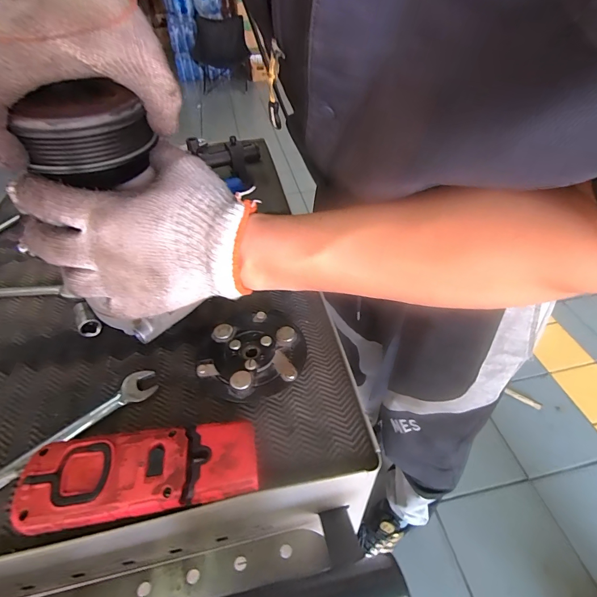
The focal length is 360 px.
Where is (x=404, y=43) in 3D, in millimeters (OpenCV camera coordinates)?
(48, -116, 161)

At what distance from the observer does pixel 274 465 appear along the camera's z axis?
0.908ft

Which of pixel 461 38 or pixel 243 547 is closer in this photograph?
pixel 461 38

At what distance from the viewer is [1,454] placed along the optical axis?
0.285 m

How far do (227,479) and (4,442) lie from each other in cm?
19.5

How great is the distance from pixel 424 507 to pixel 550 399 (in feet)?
2.291

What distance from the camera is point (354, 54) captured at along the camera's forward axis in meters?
0.179

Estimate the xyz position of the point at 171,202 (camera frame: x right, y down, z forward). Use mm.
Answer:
(-89, -67, 250)

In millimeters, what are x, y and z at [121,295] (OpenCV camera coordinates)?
(-134, -2, 270)

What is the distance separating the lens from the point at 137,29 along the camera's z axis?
0.243 m

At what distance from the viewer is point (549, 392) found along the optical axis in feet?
3.915

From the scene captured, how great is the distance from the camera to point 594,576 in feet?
2.861

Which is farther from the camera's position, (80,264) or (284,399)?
(284,399)

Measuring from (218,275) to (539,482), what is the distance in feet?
4.004

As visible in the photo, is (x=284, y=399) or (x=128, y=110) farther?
(x=284, y=399)

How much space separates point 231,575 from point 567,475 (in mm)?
1171

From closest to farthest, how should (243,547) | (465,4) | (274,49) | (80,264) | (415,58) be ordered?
1. (465,4)
2. (415,58)
3. (274,49)
4. (80,264)
5. (243,547)

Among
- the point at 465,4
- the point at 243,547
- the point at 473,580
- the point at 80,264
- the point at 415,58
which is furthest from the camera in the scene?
the point at 473,580

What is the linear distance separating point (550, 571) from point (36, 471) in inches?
45.37

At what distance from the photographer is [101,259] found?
0.828 feet

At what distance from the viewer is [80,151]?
273 millimetres

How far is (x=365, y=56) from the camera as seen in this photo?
0.580ft

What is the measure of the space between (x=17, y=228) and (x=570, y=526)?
1.417 metres
